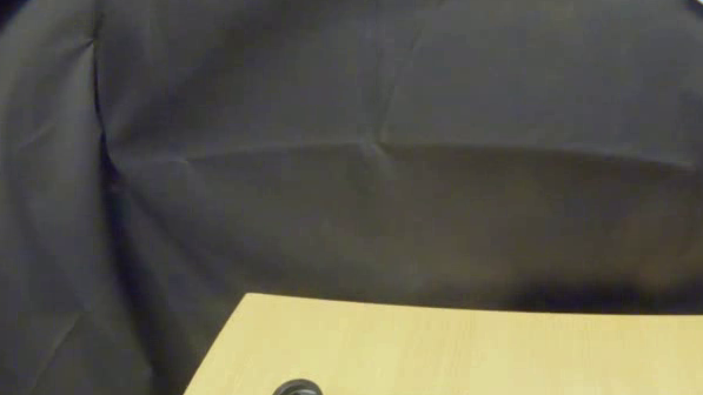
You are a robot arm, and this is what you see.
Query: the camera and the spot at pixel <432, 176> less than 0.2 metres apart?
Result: No
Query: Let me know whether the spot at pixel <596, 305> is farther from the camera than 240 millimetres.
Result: Yes
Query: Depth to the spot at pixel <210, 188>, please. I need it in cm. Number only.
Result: 54.0
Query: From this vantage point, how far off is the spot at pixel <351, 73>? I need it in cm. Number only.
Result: 39.1
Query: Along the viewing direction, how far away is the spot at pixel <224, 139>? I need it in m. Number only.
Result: 0.489
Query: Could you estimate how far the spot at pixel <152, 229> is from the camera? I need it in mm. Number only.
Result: 640
